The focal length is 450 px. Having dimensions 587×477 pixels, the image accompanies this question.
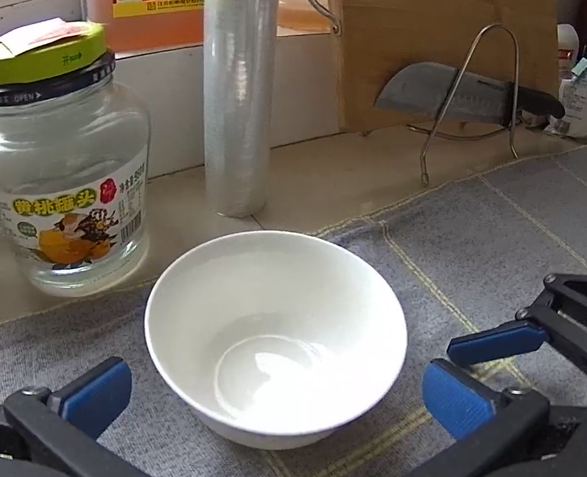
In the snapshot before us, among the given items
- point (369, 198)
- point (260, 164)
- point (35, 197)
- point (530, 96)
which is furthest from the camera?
point (530, 96)

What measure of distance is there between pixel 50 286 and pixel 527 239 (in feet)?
1.149

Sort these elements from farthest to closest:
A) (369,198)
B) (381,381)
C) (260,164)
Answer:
(369,198)
(260,164)
(381,381)

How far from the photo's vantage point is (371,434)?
194 millimetres

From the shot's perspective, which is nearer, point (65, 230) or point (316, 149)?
point (65, 230)

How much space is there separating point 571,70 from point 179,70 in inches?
19.63

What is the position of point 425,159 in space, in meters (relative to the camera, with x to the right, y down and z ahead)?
(0.128, -0.076, 0.418)

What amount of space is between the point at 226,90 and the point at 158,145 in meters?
0.101

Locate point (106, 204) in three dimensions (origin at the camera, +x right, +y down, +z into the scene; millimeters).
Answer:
(-98, -19, 223)

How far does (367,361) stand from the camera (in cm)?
19.2

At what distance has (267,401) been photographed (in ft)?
0.652

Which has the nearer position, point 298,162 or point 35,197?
point 35,197

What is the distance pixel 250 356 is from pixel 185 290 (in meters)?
0.047

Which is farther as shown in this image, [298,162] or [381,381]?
[298,162]

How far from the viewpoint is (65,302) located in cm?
24.1

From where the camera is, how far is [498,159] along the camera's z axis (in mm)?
443

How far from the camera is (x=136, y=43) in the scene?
0.975ft

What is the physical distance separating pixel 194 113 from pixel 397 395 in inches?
10.23

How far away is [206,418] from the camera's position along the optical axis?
0.484 ft

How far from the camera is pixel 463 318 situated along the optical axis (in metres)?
0.261

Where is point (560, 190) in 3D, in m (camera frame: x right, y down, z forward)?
(0.279, -0.052, 0.409)

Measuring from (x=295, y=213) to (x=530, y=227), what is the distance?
0.665ft

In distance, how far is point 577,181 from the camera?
434 mm
